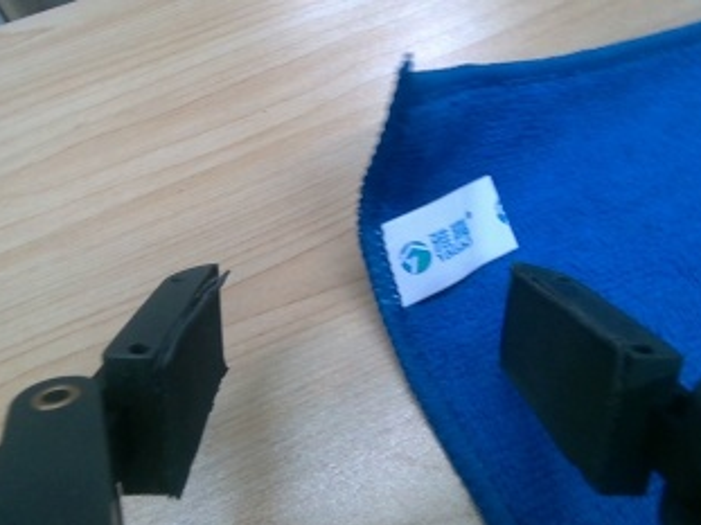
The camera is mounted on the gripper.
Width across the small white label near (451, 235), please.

2.3 cm.

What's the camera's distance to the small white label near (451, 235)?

12.9 cm.

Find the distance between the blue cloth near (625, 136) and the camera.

14.6 cm.

